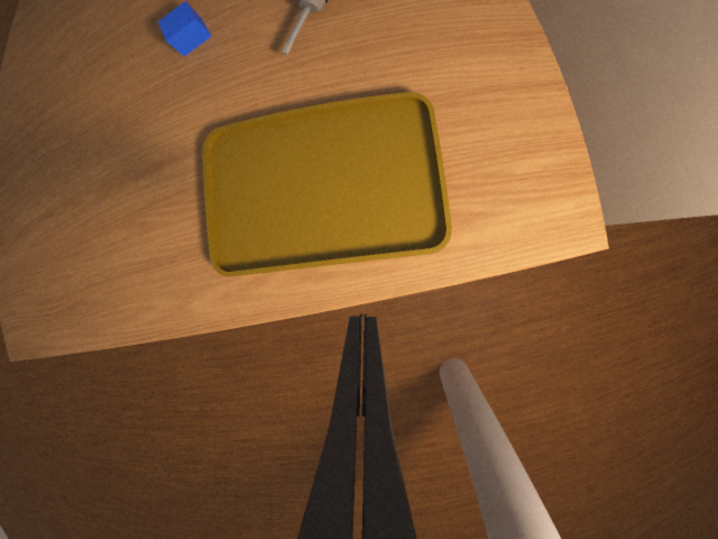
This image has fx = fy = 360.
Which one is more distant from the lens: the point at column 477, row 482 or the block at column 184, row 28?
the point at column 477, row 482

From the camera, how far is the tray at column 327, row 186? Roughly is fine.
25 cm

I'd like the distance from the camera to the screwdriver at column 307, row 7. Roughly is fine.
23 cm

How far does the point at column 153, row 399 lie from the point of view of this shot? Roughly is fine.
118 cm

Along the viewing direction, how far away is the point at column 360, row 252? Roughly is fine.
25 cm

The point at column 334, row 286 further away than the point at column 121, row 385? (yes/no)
no

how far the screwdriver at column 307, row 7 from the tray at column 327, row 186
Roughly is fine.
15 cm

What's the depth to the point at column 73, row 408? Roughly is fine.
125 cm

